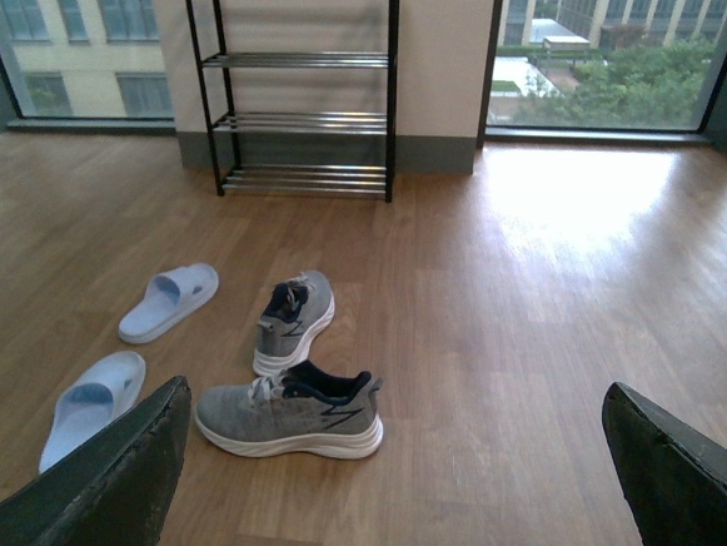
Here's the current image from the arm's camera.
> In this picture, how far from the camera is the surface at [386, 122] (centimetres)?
140.8 cm
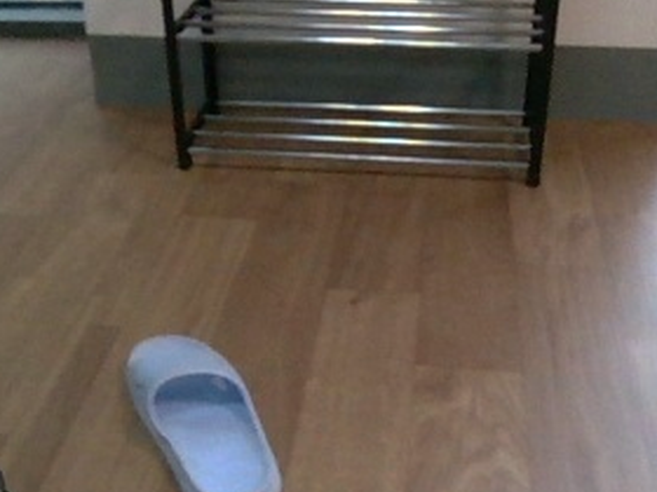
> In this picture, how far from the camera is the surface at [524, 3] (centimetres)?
141.8 cm
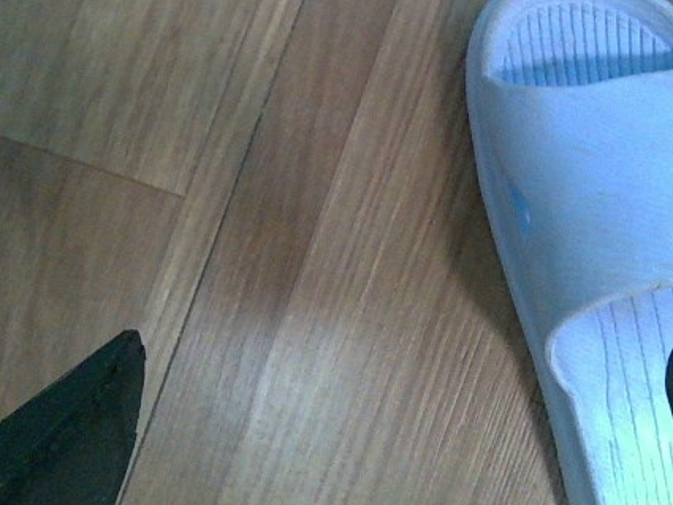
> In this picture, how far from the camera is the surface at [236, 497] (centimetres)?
25.8 cm
